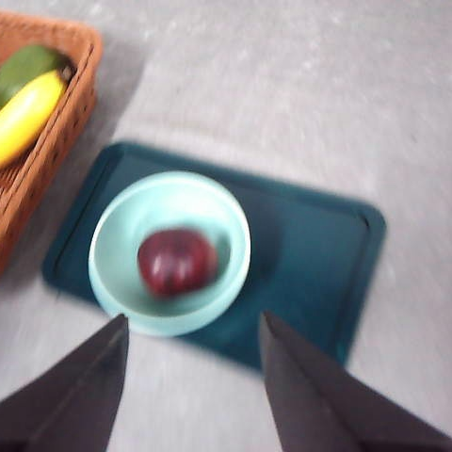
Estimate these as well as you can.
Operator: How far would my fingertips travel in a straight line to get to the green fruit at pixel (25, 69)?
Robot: Estimated at 36.0 cm.
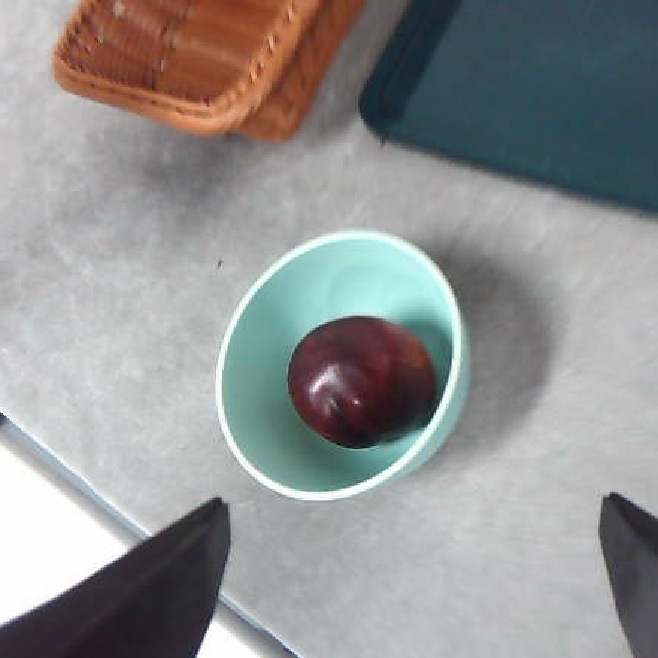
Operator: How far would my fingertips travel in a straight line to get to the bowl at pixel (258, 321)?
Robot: Estimated at 21.4 cm.
